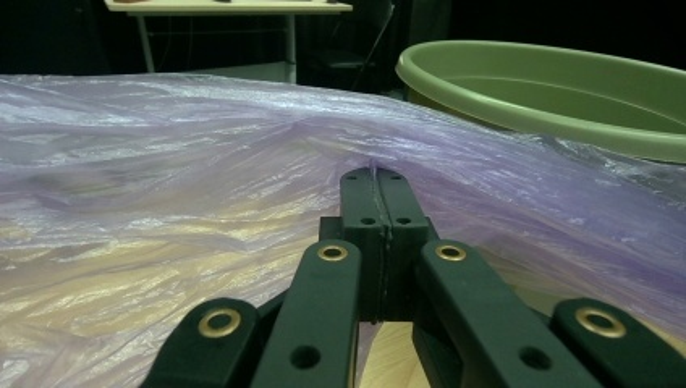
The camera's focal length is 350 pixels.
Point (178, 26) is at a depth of 1.76 m.
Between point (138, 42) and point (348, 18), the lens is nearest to point (138, 42).
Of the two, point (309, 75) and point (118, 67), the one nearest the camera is point (118, 67).
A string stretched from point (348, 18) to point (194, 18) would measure 0.86 m.
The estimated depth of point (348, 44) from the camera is 2.16 m.
